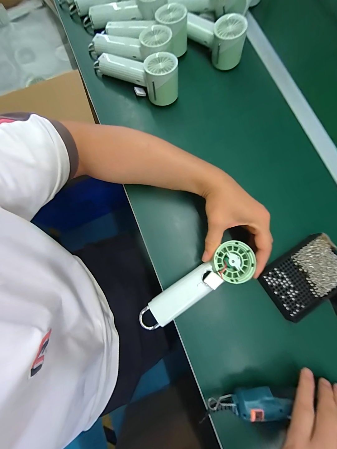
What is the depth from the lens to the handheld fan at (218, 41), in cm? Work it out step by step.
Opposite edges: (187, 33), (246, 33)
Actual size across the view ≈ 12.4 cm
Size in the image = 246 − 187 = 59 px
Focal length ≈ 190 px
Distance = focal length × actual size ÷ size in the image = 190 × 12.4 ÷ 59 = 39.9 cm
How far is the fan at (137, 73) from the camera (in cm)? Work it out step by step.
Opposite edges: (93, 67), (178, 67)
Actual size across the view ≈ 16.8 cm
Size in the image = 178 − 93 = 85 px
Distance = focal length × actual size ÷ size in the image = 190 × 16.8 ÷ 85 = 37.6 cm
